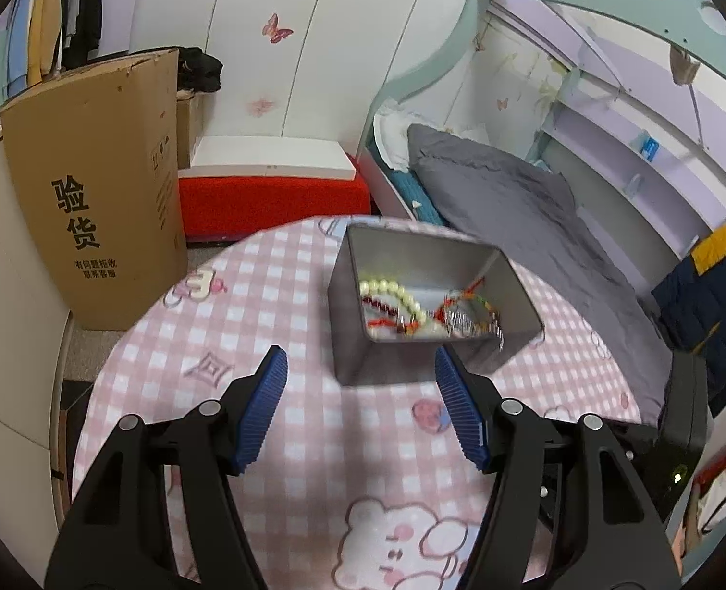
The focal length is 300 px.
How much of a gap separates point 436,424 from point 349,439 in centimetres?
6.4

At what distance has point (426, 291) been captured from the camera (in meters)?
0.274

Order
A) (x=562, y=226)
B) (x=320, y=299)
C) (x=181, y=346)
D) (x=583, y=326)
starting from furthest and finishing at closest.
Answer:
(x=562, y=226)
(x=583, y=326)
(x=320, y=299)
(x=181, y=346)

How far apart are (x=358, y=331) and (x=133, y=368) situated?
153 millimetres

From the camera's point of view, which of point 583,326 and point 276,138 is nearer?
point 583,326

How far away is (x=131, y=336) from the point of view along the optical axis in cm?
16.4

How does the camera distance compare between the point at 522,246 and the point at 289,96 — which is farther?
the point at 289,96

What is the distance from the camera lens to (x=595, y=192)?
48.49 inches

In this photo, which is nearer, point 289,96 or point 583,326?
point 583,326

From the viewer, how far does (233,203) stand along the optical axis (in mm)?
955

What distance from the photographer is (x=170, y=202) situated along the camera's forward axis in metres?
0.703

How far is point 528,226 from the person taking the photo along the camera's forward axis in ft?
3.060

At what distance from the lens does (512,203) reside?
101.1 cm

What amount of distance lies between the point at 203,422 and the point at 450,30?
1518 millimetres

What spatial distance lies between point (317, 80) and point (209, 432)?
4.305 ft

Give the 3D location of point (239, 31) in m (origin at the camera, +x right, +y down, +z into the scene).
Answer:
(-0.469, -0.979, 0.713)

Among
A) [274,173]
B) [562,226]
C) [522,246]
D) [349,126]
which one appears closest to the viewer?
[522,246]

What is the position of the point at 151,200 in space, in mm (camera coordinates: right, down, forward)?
(-495, -211, 537)

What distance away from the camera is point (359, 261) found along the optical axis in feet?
0.760

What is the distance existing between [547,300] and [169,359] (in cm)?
40.7

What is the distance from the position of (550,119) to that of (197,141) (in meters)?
1.937

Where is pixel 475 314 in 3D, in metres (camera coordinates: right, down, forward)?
(0.105, 0.020, 0.265)

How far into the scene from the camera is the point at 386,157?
3.607 feet
